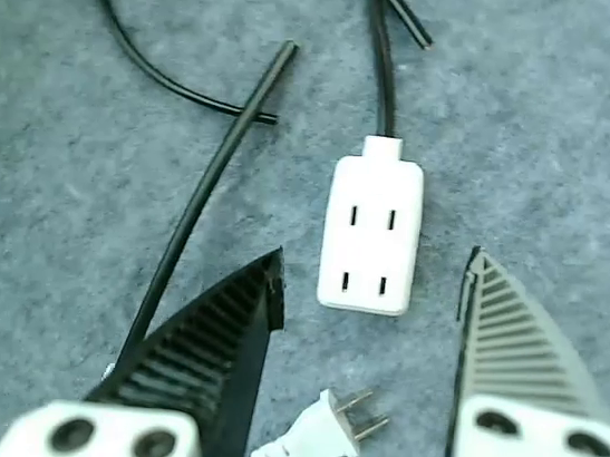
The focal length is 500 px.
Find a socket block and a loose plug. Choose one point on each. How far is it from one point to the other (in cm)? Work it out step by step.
Socket block: at (368, 234), depth ~ 16.0 cm
Loose plug: at (327, 425), depth ~ 18.0 cm
Offset in the image plane ~ 7.0 cm
Depth offset = 18.0 - 16.0 = 2.0 cm
Total distance = sqrt(offset in the image plane**2 + depth offset**2) = sqrt(7.0**2 + 2.0**2) = 7.3 cm
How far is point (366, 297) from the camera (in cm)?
16.2
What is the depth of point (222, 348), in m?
0.096
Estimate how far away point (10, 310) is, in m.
0.194
